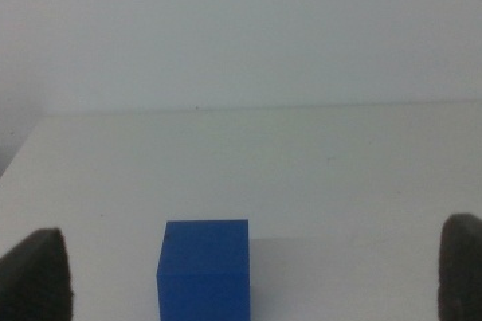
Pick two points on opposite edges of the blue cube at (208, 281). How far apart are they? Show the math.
Real size ≈ 4.8 cm
Opposite edges: (157, 283), (249, 281)
Apparent size = √((249 - 157)² + (283 - 281)²) = 92 px
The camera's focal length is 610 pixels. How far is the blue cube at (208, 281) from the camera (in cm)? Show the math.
Distance = focal length · real size / apparent size = 610 · 4.8 / 92 = 31.8 cm
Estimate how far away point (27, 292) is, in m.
0.099
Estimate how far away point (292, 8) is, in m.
0.607
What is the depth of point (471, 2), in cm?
61.0
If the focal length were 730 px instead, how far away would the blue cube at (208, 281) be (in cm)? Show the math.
Distance = focal length · real size / apparent size = 730 · 4.8 / 92 = 38.1 cm
